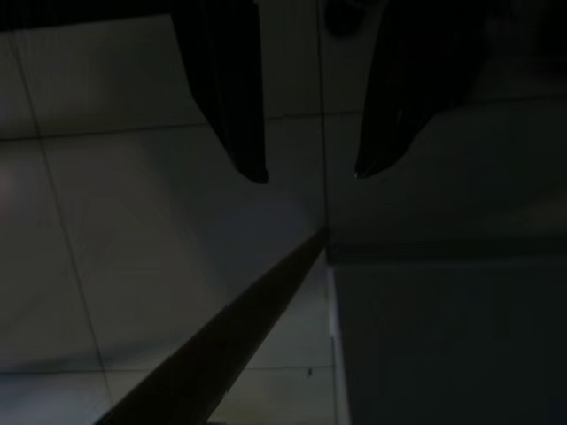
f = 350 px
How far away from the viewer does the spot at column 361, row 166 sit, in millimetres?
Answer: About 106 millimetres.
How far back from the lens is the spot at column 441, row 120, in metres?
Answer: I'd say 0.650 metres.
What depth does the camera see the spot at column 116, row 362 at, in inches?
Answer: About 35.7 inches.
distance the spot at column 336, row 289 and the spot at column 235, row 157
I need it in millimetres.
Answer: I get 563 millimetres.
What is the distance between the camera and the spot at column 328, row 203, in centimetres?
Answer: Depth: 72.6 centimetres.
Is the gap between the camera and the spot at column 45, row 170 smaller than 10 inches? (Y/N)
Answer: N
